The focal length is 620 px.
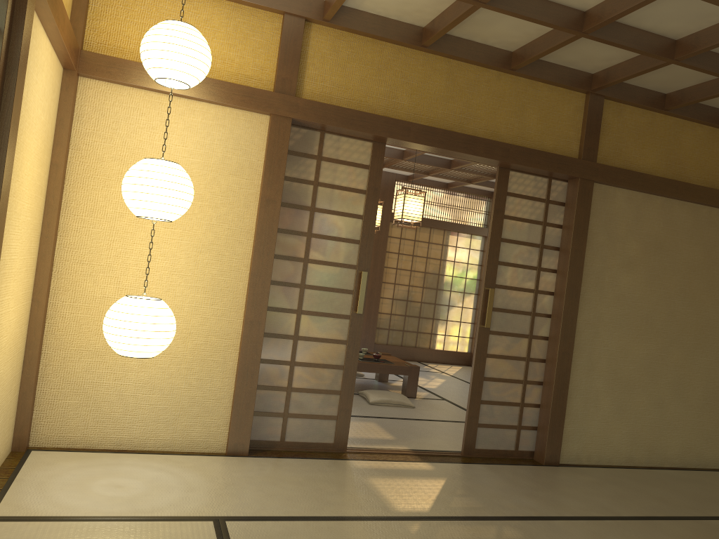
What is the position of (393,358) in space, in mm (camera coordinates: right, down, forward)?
(407, 1060, 7434)

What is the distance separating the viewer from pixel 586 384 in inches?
195

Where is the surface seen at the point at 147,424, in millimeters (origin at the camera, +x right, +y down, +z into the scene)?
(-1332, 971, 3904)

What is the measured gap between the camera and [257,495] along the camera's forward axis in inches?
132

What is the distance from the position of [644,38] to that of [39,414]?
440 centimetres

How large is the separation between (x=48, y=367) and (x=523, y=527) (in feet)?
9.48

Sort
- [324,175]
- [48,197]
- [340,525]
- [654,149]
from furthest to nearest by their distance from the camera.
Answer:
[654,149] > [324,175] > [48,197] > [340,525]

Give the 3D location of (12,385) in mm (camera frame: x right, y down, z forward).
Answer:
(-1880, 631, 3379)

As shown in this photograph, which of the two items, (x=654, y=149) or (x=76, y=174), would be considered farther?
(x=654, y=149)

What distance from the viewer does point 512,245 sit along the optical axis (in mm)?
4849

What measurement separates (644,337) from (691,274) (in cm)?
70

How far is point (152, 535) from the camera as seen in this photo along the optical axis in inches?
107

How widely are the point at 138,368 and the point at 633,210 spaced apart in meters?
3.94

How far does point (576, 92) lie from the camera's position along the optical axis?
4.84 metres

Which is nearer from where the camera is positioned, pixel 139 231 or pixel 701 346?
pixel 139 231

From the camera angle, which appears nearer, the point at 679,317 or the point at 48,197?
the point at 48,197

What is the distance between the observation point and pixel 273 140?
4.06m

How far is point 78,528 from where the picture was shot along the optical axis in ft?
8.87

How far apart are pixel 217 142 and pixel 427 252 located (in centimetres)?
668

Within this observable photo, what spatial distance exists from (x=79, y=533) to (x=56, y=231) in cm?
178

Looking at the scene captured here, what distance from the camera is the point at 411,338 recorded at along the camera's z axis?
10284 mm

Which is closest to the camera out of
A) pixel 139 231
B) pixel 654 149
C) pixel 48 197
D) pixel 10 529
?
pixel 10 529

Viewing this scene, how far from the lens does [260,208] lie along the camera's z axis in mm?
4042
